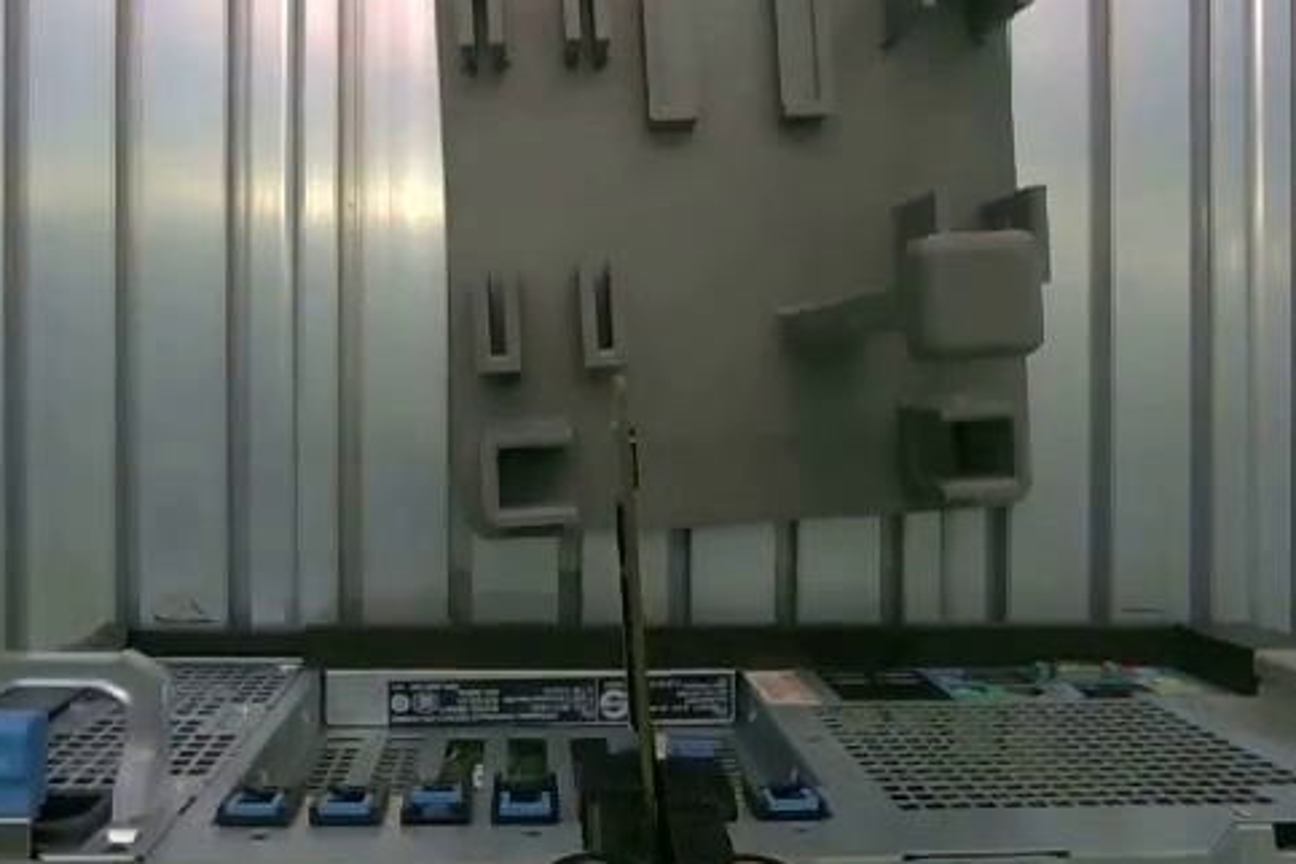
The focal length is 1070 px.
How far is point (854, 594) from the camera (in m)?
0.390
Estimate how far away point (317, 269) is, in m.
0.382
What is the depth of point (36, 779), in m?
0.223
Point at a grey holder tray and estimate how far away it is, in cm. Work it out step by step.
Pixel: (736, 191)
Opposite edges: (448, 236), (1043, 205)
Apparent size = sqrt((1043 - 448)**2 + (236 - 205)**2) = 596 px
Physical size ~ 20.1 cm
Depth = focal length * physical size / apparent size = 1070 * 20.1 / 596 = 36.1 cm
